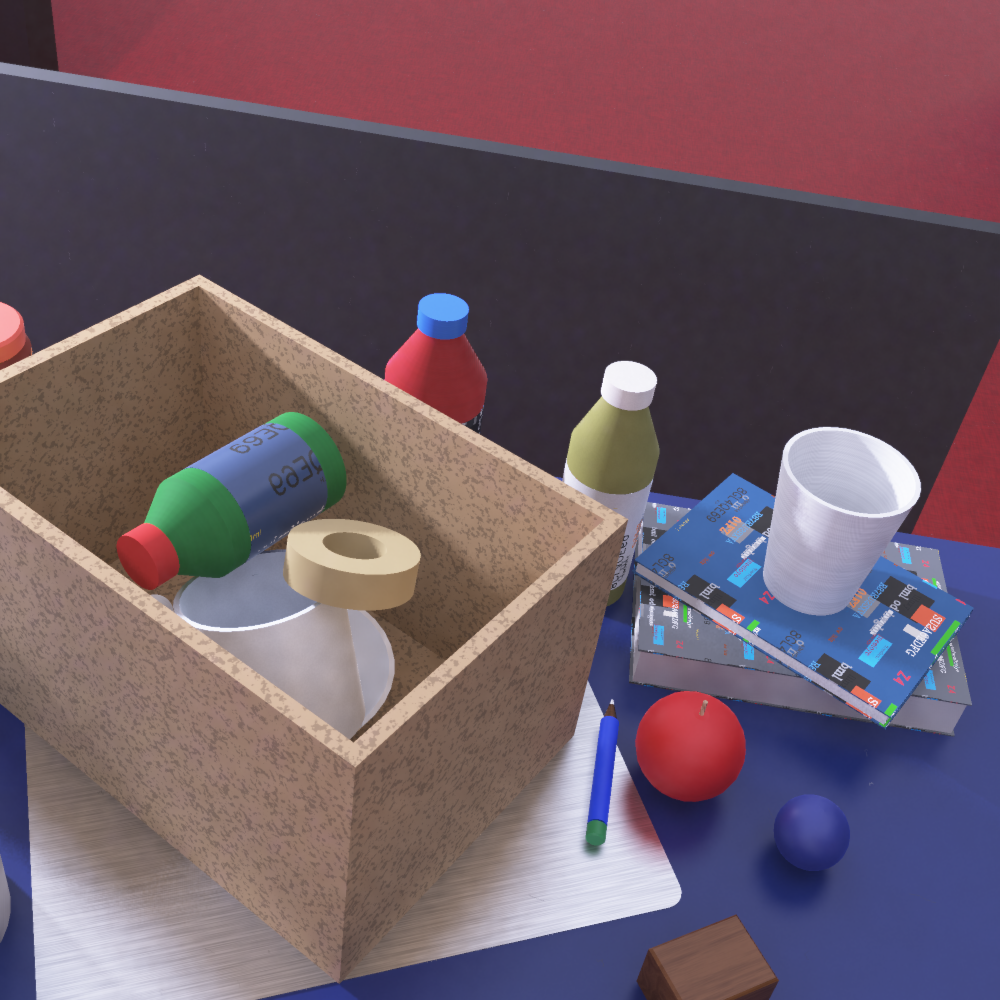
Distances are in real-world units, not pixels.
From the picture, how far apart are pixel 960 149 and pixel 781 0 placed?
90.0 centimetres

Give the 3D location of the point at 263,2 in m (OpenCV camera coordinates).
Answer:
(-0.582, -1.225, 3.153)

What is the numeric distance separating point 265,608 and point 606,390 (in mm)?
226

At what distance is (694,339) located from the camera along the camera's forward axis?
1.141 m

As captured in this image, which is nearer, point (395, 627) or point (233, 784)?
point (233, 784)

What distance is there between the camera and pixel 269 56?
2.921m

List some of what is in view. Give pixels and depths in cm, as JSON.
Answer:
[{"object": "bottle", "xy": [235, 502], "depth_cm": 63.0}, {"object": "book", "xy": [819, 649], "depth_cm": 75.9}]

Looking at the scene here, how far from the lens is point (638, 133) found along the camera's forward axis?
2.850 m

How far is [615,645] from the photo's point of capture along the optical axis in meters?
0.798

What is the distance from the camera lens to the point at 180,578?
0.792 m

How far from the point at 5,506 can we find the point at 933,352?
823 mm

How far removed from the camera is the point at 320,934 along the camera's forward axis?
1.956ft

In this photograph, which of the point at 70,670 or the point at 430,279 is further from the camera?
the point at 430,279

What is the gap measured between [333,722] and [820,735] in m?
0.303

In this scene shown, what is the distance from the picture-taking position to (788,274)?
1.089m

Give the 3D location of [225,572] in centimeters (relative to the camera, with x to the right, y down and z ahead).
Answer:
(-13.8, 3.6, 64.2)

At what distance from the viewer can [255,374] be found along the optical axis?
74.5 cm

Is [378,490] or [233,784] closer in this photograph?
[233,784]
